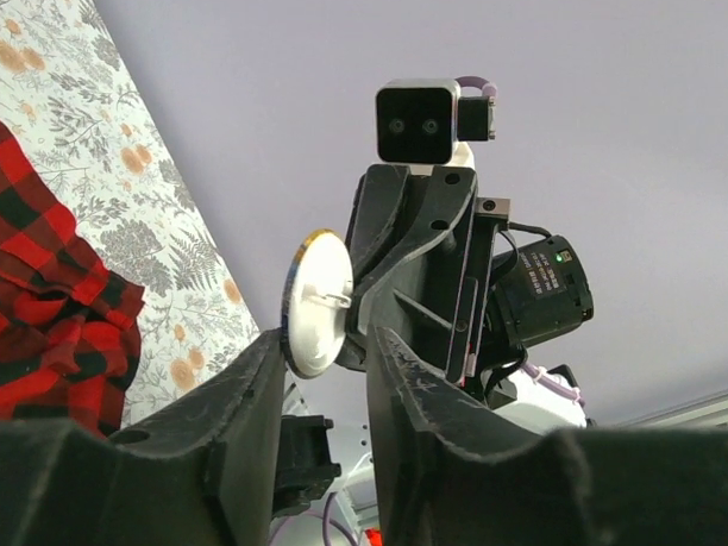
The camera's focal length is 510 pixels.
> Range to the spot at pixel (334, 287)?
approximately 0.151 meters
> In terms of distance to the camera, which is greater: the spot at pixel (514, 22) or the spot at pixel (17, 77)?
the spot at pixel (514, 22)
> What depth does the camera see the spot at pixel (162, 108) at?
approximately 0.799 meters
> Estimate how far the spot at pixel (162, 108) lies from the spot at pixel (457, 55) in the physical scene.
approximately 0.462 meters
> Depth reading at the spot at pixel (540, 170)?
approximately 0.740 meters
> how far away is the spot at pixel (540, 170) from the spot at pixel (320, 37)
approximately 0.373 meters
> How far is the spot at pixel (457, 55) from me, looking through this camera?
approximately 0.725 meters
